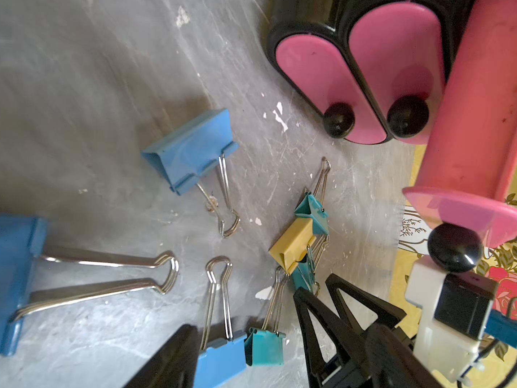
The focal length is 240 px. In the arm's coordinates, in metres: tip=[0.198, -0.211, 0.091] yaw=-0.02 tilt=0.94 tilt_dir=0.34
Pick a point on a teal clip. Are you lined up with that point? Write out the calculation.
Teal clip: pixel (261, 344)
Where the gripper would land if lowered vertically: (167, 274)
Gap right in the picture ≈ 0.069 m
Gap up in the picture ≈ -0.084 m
Picture right, in the arm's axes = (cos(yaw), sin(yaw)) = (cos(-0.02), sin(-0.02)) = (1.000, -0.020)
Picture up, in the arm's axes = (-sin(yaw), cos(yaw)) = (0.020, 1.000)
Move = gap right × picture right + gap up × picture up = 0.069 × (1.000, -0.020) + (-0.084) × (0.020, 1.000) = (0.067, -0.085) m
Goal = tip + move = (0.198, -0.211) + (0.067, -0.085) = (0.265, -0.296) m
Length of the move = √(0.067² + (-0.085)²) = 0.108 m
Lined up (within 0.02 m)? 0.108 ≥ 0.02, so no
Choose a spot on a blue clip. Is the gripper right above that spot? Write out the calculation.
Blue clip: pixel (221, 365)
Where the gripper would land if lowered vertically: (167, 274)
Gap right in the picture ≈ 0.023 m
Gap up in the picture ≈ -0.068 m
Picture right, in the arm's axes = (cos(yaw), sin(yaw)) = (cos(-0.02), sin(-0.02)) = (1.000, -0.020)
Picture up, in the arm's axes = (-sin(yaw), cos(yaw)) = (0.020, 1.000)
Move = gap right × picture right + gap up × picture up = 0.023 × (1.000, -0.020) + (-0.068) × (0.020, 1.000) = (0.022, -0.068) m
Goal = tip + move = (0.198, -0.211) + (0.022, -0.068) = (0.220, -0.279) m
Length of the move = √(0.022² + (-0.068)²) = 0.071 m
Lined up (within 0.02 m)? 0.071 ≥ 0.02, so no
